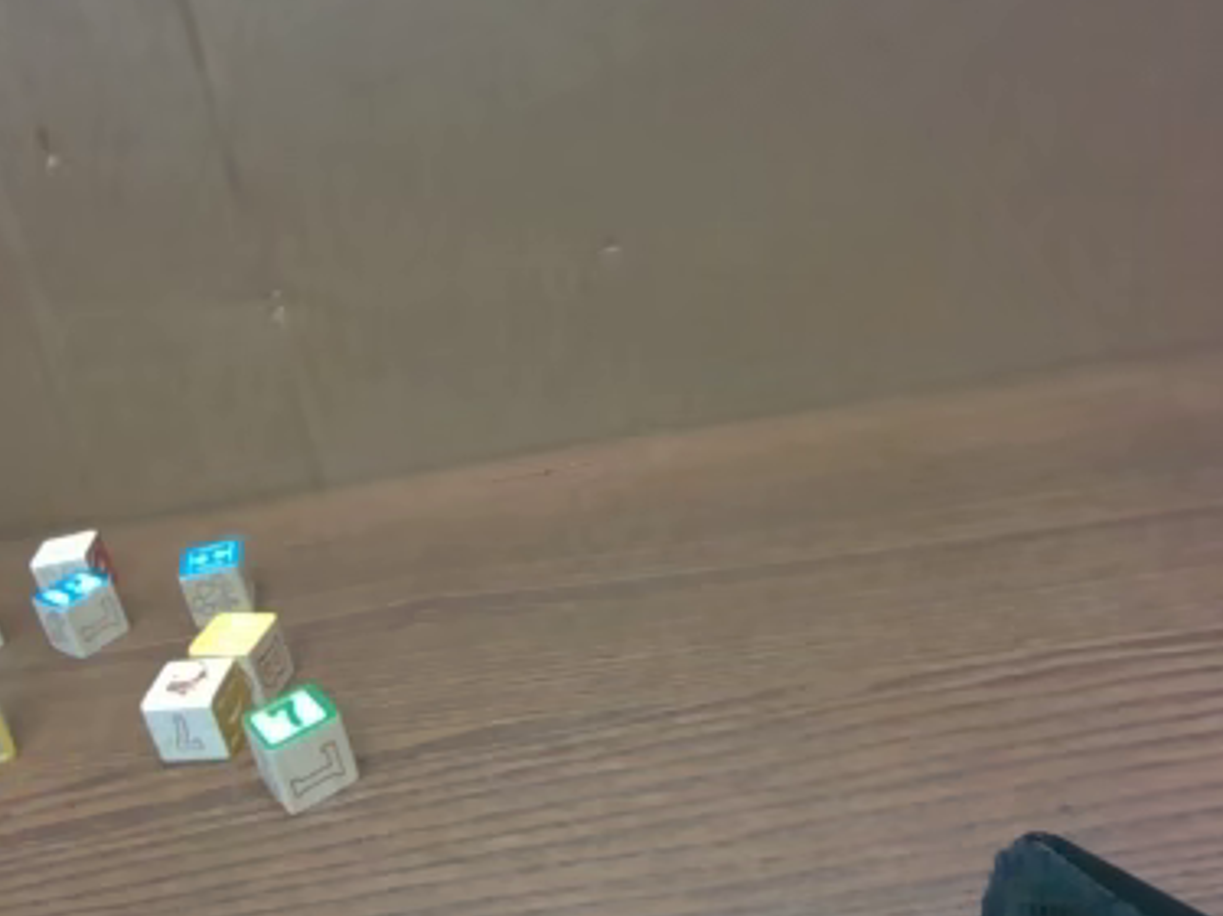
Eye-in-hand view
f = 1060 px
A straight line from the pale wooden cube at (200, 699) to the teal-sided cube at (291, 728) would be 5.3 cm long.
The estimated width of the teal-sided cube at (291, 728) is 3.3 cm.
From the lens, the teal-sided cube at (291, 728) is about 38.3 cm away.
